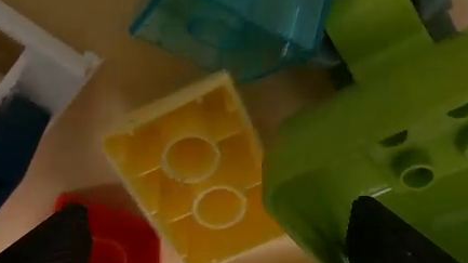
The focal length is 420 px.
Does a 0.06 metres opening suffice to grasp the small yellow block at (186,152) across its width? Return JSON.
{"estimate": true}
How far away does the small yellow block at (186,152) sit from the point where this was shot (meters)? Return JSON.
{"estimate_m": 0.098}
